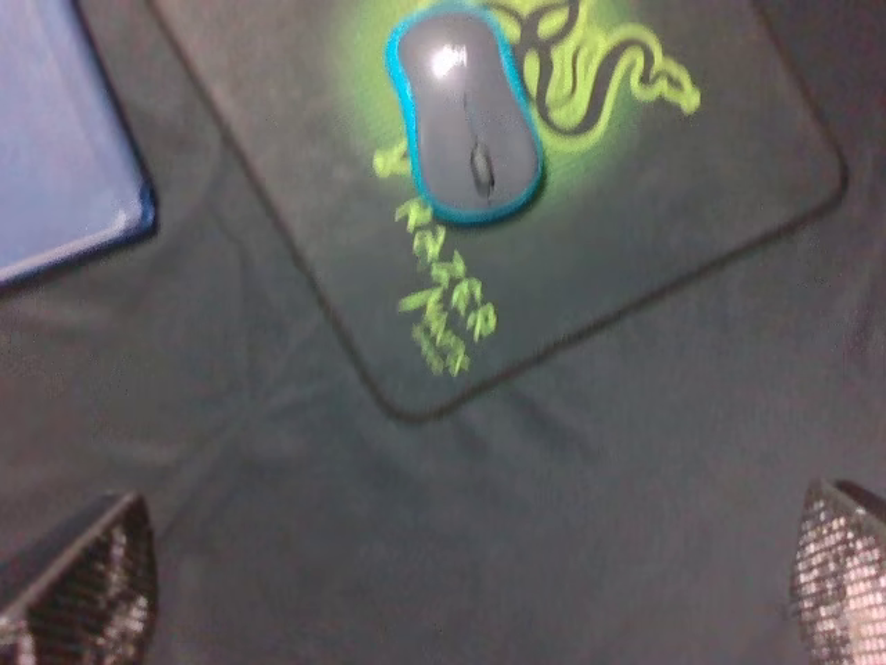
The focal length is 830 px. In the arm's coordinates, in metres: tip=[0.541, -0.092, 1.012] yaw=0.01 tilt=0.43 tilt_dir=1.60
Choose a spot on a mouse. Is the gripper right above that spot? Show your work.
Mouse: at (472, 135)
Where the gripper would land: (454, 422)
Gap right in the picture: about 0.009 m
Gap up in the picture: about 0.125 m
Picture right, in the arm's axes = (cos(yaw), sin(yaw)) = (cos(0.01), sin(0.01)) = (1.000, 0.010)
Picture up, in the arm's axes = (-sin(yaw), cos(yaw)) = (-0.010, 1.000)
Move = gap right * picture right + gap up * picture up = 0.009 * (1.000, 0.010) + 0.125 * (-0.010, 1.000) = (0.008, 0.125) m
Goal = tip + move = (0.541, -0.092) + (0.008, 0.125) = (0.549, 0.033) m
Distance to move = sqrt(0.008^2 + 0.125^2) = 0.125 m
Lined up (within 0.02 m)? 0.125 >= 0.02, so no
